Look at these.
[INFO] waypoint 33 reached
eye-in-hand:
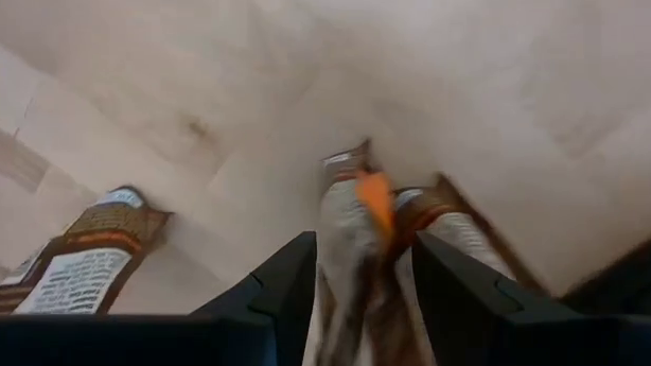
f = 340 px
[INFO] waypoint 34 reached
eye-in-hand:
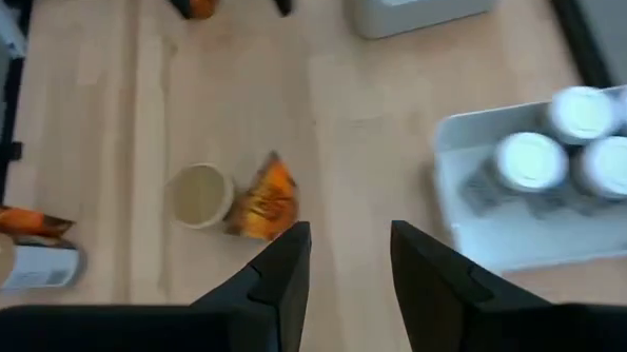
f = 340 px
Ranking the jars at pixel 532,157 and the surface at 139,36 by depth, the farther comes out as the surface at 139,36.
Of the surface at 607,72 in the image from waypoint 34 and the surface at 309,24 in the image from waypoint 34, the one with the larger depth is the surface at 309,24 in the image from waypoint 34.
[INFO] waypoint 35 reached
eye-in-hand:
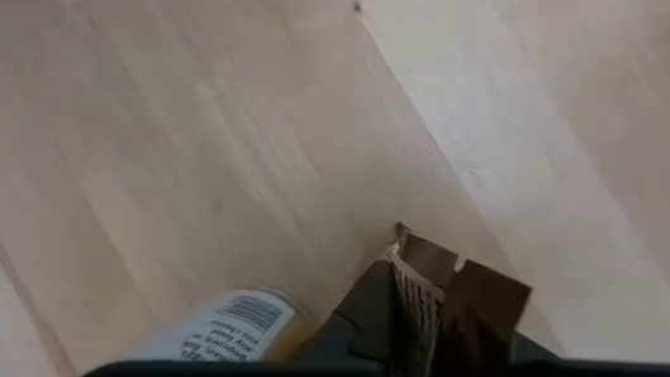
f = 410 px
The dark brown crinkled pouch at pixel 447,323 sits 7 centimeters from the camera.
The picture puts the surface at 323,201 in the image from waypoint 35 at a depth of 17 centimeters.
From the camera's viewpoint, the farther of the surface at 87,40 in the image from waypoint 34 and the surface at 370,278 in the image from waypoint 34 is the surface at 87,40 in the image from waypoint 34.
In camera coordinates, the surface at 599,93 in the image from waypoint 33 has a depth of 16 centimeters.
